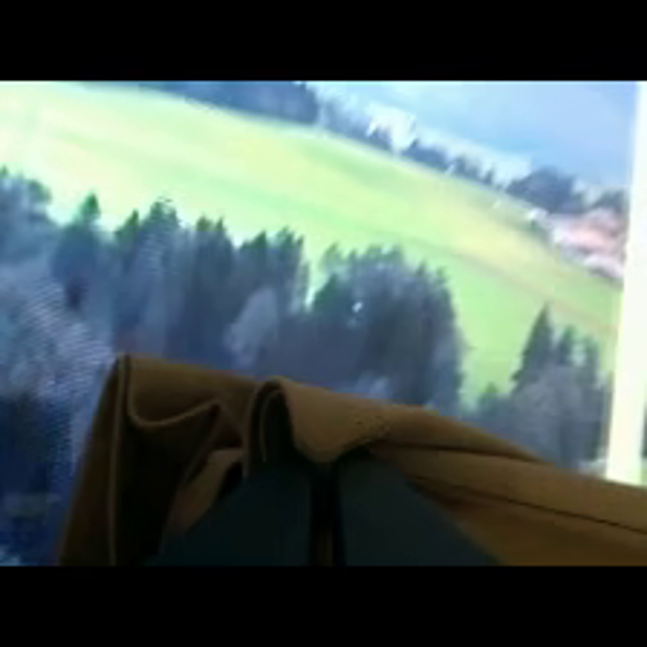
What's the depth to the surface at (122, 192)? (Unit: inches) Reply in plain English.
In camera coordinates, the surface at (122, 192) has a depth of 8.8 in.
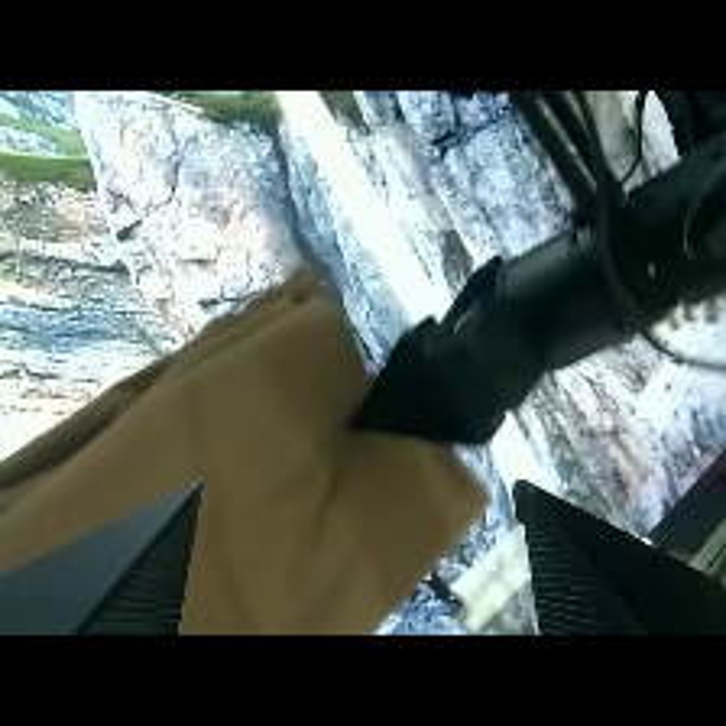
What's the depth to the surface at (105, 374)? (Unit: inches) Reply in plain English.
In camera coordinates, the surface at (105, 374) has a depth of 14.1 in.
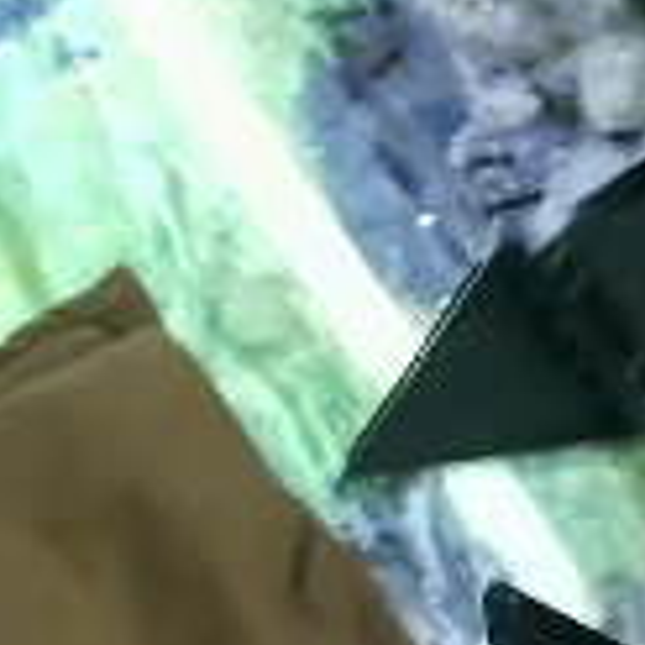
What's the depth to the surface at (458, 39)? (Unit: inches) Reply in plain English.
In camera coordinates, the surface at (458, 39) has a depth of 19.9 in.
